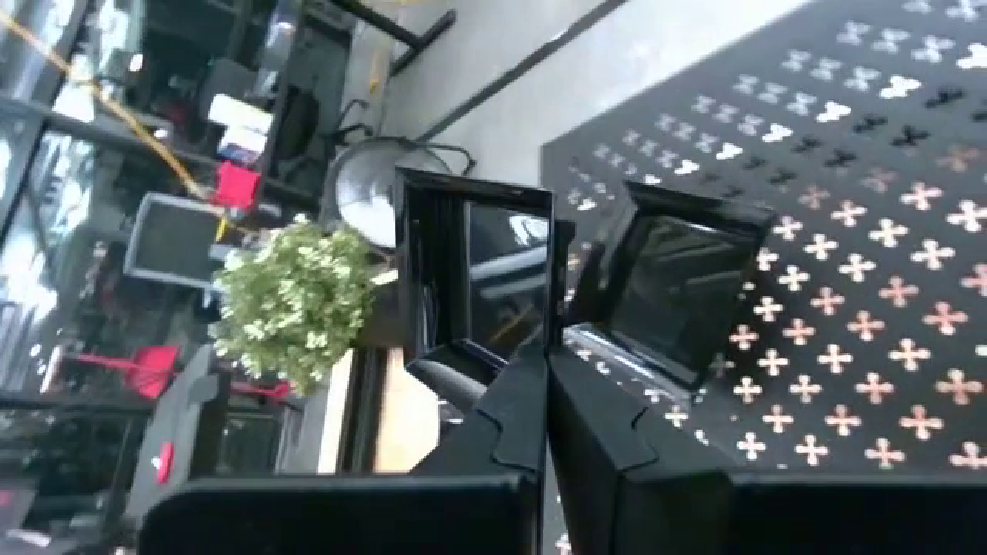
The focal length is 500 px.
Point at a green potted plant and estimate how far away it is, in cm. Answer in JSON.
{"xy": [296, 285], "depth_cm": 49.3}
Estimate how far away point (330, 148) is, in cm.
372.6
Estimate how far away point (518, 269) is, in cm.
13.1
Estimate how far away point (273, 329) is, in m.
0.49
